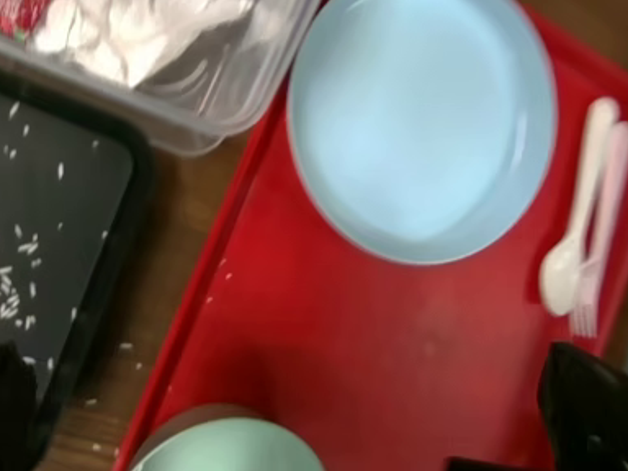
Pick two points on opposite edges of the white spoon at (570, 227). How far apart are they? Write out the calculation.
Physical size ≈ 15.6 cm
Edge pixels: (551, 312), (601, 99)
Size in pixels = sqrt((601 - 551)^2 + (312 - 99)^2) = 219 px
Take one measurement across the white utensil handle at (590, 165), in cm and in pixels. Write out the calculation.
Physical size ≈ 10.2 cm
Edge pixels: (572, 237), (607, 99)
Size in pixels = sqrt((607 - 572)^2 + (237 - 99)^2) = 142 px
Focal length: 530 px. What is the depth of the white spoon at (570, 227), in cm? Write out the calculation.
Depth = focal length * physical size / size in pixels = 530 * 15.6 / 219 = 37.8 cm
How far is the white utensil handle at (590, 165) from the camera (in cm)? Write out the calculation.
Depth = focal length * physical size / size in pixels = 530 * 10.2 / 142 = 38.1 cm
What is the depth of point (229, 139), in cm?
31.1
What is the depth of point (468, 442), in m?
0.367
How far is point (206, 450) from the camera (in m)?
0.270
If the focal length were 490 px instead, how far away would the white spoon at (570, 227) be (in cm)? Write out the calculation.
Depth = focal length * physical size / size in pixels = 490 * 15.6 / 219 = 34.9 cm
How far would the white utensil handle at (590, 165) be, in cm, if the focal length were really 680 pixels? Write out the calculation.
Depth = focal length * physical size / size in pixels = 680 * 10.2 / 142 = 48.8 cm
